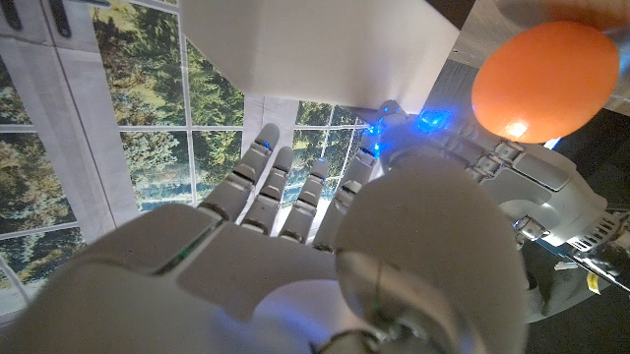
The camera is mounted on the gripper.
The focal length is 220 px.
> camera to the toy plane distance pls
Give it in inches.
This image doesn't seem to have a toy plane in it.
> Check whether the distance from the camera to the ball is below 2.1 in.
no
